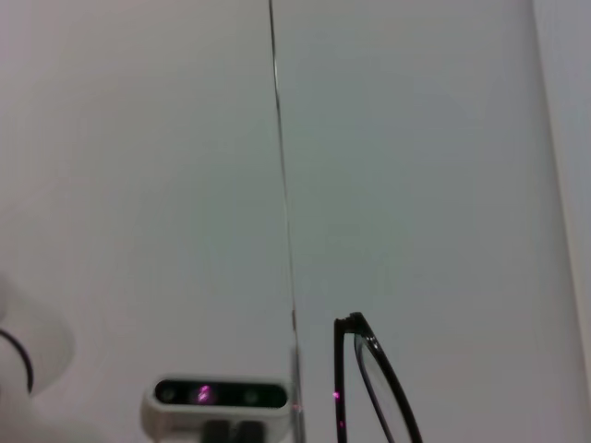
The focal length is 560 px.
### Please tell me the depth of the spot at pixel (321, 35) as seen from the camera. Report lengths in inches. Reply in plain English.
Measured from the camera, the spot at pixel (321, 35) is 27.3 inches away.

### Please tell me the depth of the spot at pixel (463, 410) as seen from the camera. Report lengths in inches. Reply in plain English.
Measured from the camera, the spot at pixel (463, 410) is 25.1 inches away.

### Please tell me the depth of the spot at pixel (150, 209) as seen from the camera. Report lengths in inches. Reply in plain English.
Measured from the camera, the spot at pixel (150, 209) is 25.6 inches away.

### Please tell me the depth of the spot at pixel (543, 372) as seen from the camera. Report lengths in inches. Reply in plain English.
Measured from the camera, the spot at pixel (543, 372) is 25.7 inches away.

